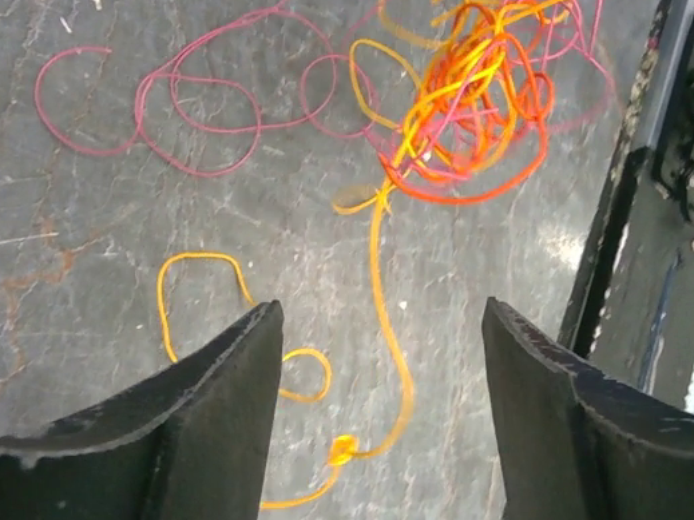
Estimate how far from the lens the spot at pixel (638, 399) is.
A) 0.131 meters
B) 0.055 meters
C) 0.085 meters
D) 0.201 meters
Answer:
C
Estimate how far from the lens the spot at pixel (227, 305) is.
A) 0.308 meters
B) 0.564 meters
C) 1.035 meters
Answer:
A
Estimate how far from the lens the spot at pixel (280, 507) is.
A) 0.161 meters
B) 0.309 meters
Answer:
B
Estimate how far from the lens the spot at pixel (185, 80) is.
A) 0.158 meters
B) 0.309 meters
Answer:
B
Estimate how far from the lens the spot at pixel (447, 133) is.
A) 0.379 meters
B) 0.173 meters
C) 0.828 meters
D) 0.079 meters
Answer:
A
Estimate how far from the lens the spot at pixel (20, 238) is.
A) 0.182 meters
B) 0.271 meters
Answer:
B
